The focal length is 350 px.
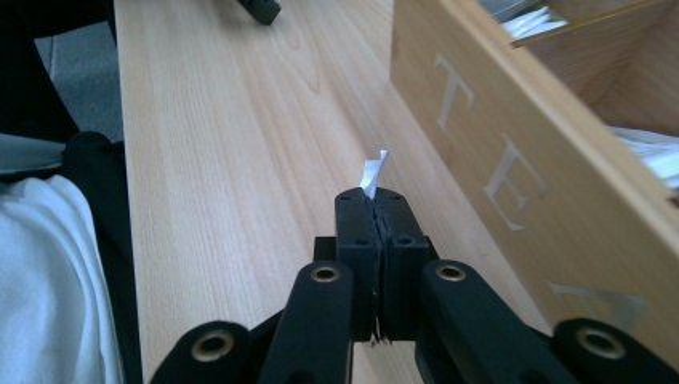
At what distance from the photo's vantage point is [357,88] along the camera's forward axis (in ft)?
0.73

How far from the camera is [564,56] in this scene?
0.14m

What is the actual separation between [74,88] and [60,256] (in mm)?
1289

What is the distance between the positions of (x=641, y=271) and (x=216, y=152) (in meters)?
0.20

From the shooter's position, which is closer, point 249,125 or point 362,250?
point 362,250

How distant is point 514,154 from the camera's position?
12.9 cm

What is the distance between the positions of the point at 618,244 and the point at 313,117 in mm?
162

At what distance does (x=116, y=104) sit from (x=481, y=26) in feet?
4.23

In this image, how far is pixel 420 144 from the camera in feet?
0.64

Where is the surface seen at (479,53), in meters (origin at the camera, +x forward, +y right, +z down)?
(0.129, 0.053, -0.052)

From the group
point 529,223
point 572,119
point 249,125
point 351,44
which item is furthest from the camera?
point 351,44

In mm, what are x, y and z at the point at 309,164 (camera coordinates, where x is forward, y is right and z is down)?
(196, -16, -16)

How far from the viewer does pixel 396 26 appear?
19.0 centimetres

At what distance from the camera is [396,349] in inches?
5.62

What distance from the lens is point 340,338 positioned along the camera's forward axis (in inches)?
2.11

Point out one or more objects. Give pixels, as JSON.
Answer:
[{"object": "tea bag packet", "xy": [372, 173]}]

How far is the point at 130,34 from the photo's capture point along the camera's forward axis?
0.911 feet

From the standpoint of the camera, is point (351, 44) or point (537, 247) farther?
point (351, 44)
